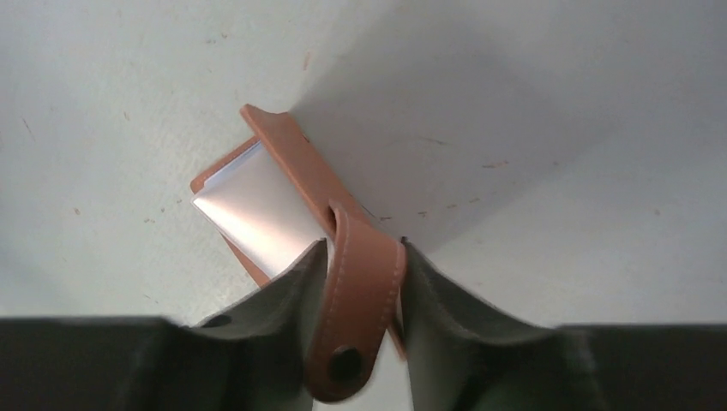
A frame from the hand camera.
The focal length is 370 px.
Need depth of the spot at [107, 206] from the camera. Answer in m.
approx. 0.243 m
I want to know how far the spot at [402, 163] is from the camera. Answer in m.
approx. 0.187 m
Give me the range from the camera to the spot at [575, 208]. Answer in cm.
approx. 17.5 cm
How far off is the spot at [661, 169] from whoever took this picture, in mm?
approx. 161 mm
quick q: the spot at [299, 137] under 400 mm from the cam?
yes
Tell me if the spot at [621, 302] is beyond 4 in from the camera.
yes
